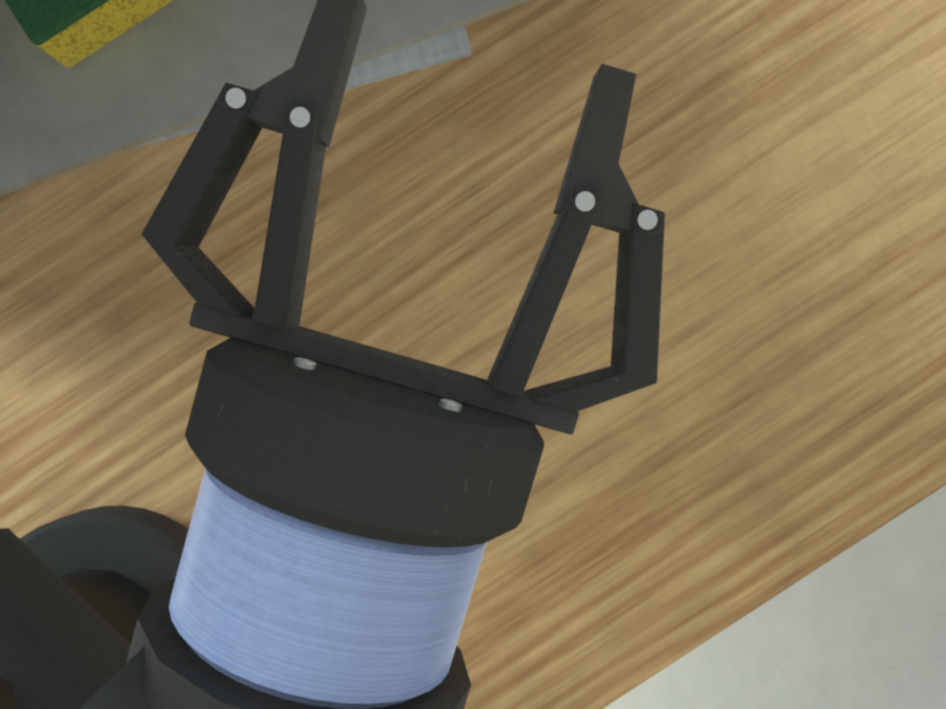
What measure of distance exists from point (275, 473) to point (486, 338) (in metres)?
0.341

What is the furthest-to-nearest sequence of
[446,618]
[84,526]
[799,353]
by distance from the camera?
[799,353] → [84,526] → [446,618]

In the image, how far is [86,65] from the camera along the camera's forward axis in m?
0.503

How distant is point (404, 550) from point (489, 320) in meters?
0.332

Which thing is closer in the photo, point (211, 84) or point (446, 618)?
point (446, 618)

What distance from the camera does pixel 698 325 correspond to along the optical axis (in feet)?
1.661

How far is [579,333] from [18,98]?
35.8 centimetres

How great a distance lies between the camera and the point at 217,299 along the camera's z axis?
0.652 feet

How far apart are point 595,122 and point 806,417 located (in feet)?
1.186

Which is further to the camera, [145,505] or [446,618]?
[145,505]

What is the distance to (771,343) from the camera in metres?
0.506

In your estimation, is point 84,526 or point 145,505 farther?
point 145,505

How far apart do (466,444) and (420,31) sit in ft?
1.270

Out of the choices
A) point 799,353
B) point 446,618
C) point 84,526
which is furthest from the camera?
point 799,353

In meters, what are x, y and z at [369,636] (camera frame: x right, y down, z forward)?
(-0.022, 0.060, 0.182)

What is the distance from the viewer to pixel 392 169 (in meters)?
0.510

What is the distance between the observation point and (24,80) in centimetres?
50.3

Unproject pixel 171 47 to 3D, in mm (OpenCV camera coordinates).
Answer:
(-177, -180, 503)

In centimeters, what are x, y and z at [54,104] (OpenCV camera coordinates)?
(-24.6, -14.7, 50.3)

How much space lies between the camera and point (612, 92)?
0.647 ft

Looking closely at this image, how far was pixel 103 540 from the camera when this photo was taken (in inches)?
18.62

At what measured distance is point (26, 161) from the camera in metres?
0.502

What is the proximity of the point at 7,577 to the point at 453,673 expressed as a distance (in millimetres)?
249
